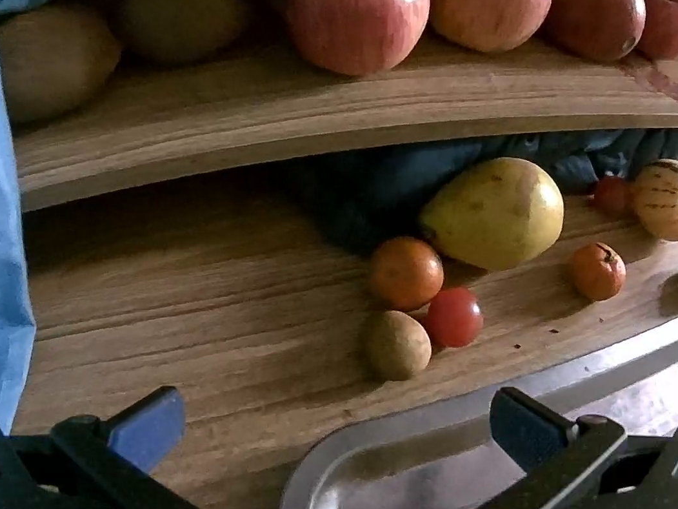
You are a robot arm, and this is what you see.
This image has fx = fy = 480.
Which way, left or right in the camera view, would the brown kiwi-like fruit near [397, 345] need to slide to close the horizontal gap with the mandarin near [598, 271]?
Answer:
right
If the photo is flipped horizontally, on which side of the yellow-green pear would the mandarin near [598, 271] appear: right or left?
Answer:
left
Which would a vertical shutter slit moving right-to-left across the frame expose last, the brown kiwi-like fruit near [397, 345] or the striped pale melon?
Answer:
the brown kiwi-like fruit
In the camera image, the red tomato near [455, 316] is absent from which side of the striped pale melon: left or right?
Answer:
right
